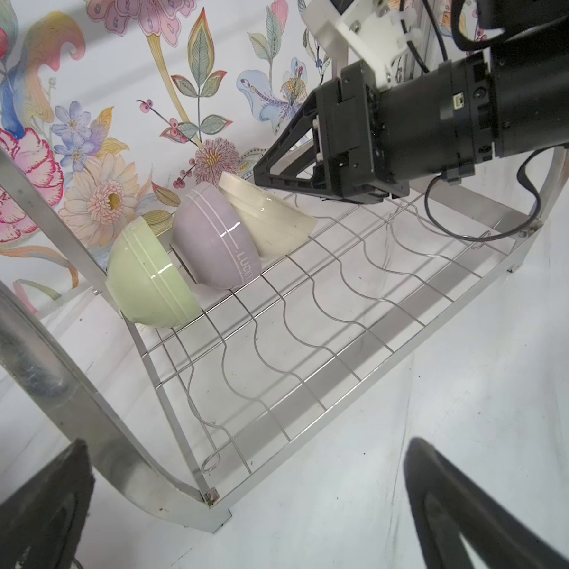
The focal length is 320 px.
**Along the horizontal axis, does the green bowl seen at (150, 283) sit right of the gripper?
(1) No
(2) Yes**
(1)

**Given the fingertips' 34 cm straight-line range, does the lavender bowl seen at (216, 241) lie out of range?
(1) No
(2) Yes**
(1)

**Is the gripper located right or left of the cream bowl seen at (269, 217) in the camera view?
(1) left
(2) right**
(1)

